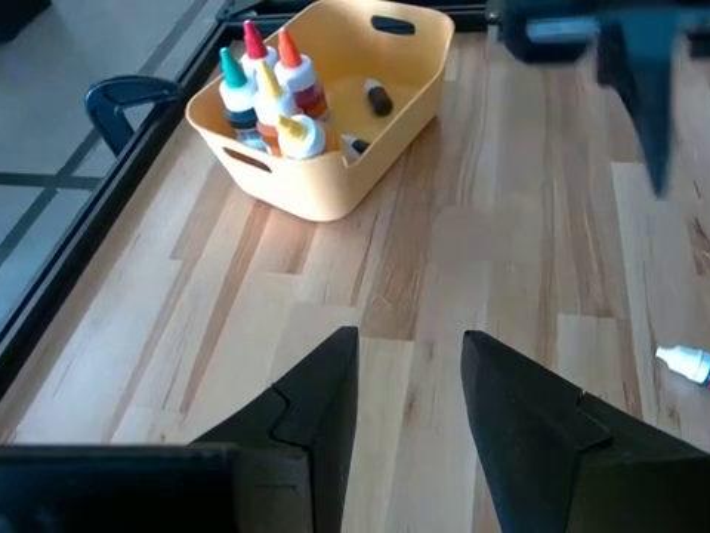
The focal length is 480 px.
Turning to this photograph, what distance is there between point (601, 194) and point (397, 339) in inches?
7.63

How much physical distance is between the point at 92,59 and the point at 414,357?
9.527 ft

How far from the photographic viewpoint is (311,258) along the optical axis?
0.365 meters

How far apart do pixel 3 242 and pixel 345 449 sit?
211.7cm

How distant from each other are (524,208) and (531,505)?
0.318 metres

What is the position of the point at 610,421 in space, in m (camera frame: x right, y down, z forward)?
(0.035, 0.021, 0.063)

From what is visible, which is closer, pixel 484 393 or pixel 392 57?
pixel 484 393

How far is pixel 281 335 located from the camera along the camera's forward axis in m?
0.329

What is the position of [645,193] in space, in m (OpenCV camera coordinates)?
(0.218, -0.055, 0.348)

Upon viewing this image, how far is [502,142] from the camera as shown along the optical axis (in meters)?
0.406

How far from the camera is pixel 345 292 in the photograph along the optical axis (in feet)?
1.120

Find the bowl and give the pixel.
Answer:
(329, 169)

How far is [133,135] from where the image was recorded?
0.472 m

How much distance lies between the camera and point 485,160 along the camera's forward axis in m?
0.396

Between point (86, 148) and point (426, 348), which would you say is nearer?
point (426, 348)

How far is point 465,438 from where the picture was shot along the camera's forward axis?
0.266 metres

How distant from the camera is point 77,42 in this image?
273.3cm

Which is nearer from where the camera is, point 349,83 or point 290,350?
point 290,350
